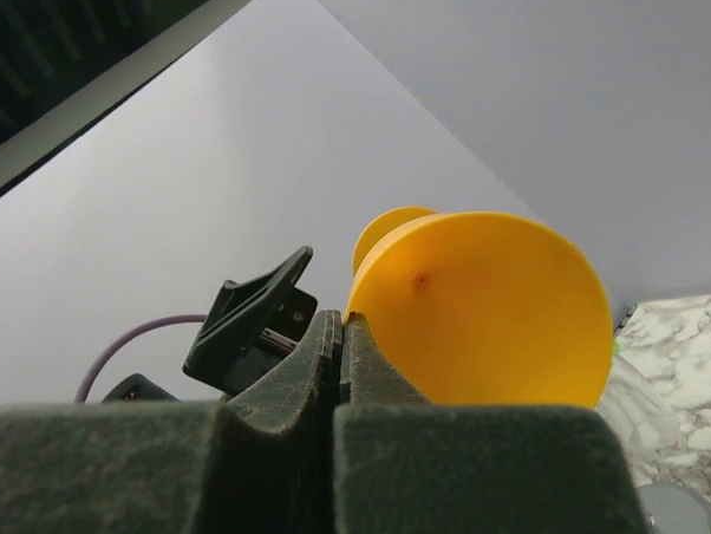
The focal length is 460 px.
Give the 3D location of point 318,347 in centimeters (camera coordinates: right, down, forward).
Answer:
(-0.9, 1.9, 10.8)

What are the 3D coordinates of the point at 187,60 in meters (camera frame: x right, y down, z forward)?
(-0.292, -0.357, 0.799)

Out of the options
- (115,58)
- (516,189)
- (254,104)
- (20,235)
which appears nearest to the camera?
(20,235)

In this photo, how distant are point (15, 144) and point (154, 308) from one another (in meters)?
2.143

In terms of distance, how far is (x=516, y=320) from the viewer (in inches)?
6.55

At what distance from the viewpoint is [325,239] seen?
809mm

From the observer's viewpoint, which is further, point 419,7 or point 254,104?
point 254,104

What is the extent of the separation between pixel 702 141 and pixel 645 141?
0.224ft

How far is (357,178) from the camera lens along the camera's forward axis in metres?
0.839

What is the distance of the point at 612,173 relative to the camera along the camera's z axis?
27.92 inches

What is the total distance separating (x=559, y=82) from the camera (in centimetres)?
64.8

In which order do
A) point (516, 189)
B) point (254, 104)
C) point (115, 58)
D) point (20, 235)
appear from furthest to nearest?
point (115, 58), point (516, 189), point (254, 104), point (20, 235)

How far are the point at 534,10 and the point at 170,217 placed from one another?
2.008 feet

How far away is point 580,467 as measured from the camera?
3.0 cm

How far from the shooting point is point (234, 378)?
9.28 inches

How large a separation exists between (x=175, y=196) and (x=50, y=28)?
2189 mm

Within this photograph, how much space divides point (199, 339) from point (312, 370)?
16.3 centimetres

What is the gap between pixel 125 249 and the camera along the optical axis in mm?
730

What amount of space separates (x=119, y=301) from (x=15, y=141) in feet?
6.974

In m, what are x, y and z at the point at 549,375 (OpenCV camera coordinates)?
(0.068, 0.038, 0.160)

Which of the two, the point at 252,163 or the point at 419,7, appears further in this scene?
the point at 252,163

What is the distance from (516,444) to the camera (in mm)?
32

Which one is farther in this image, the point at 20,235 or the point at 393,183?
the point at 393,183
